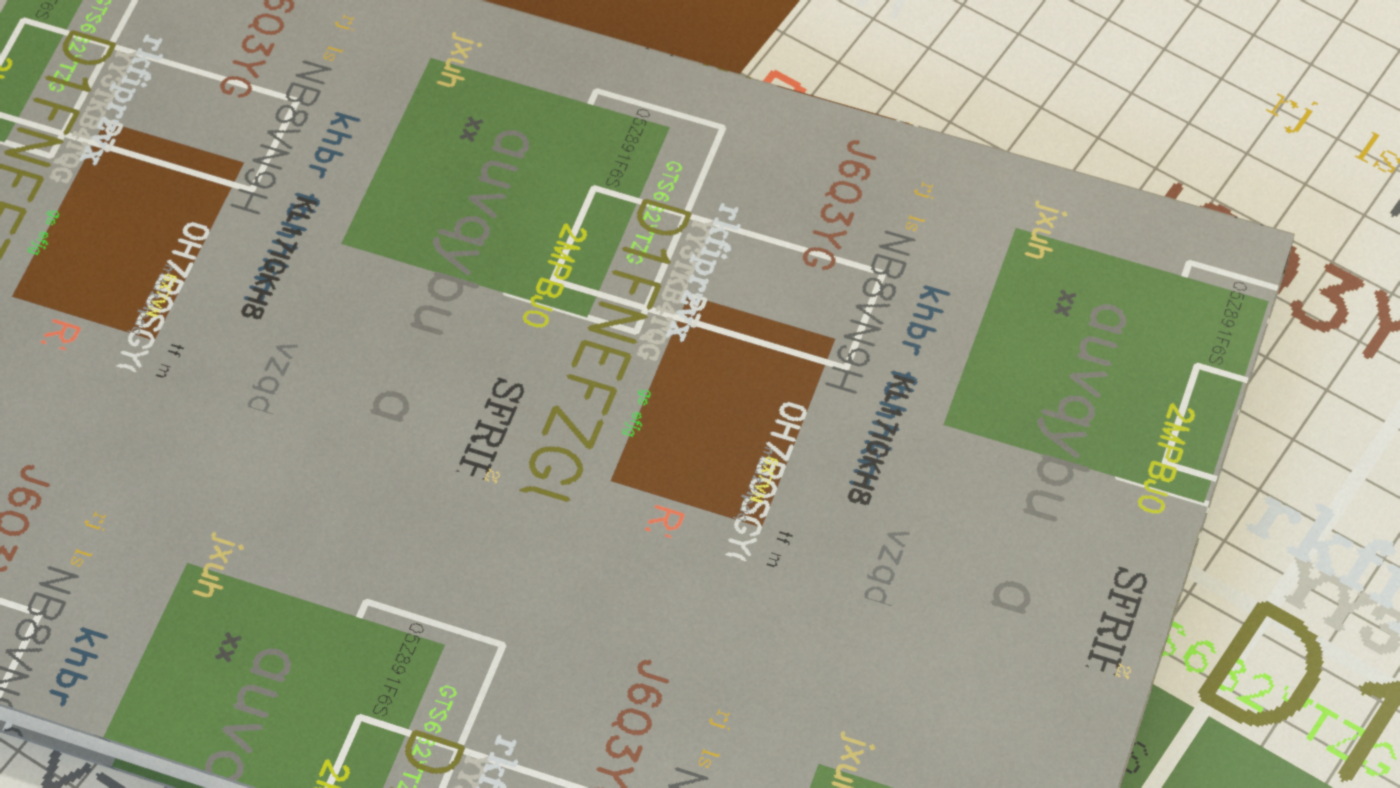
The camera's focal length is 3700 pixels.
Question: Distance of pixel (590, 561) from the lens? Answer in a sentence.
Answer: Its depth is about 564 millimetres.

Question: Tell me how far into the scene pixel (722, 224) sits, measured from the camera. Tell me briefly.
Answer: Maybe 597 millimetres.

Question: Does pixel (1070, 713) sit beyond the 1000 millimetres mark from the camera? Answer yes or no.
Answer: No.

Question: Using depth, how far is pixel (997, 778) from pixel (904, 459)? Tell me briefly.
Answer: Close to 56 millimetres.

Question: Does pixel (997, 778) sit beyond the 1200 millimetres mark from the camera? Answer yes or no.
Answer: No.

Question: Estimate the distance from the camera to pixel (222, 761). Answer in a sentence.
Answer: The camera is 546 millimetres from pixel (222, 761).

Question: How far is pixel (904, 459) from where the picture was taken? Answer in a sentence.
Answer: I'd estimate 574 millimetres.

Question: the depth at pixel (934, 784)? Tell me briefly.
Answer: About 545 millimetres.

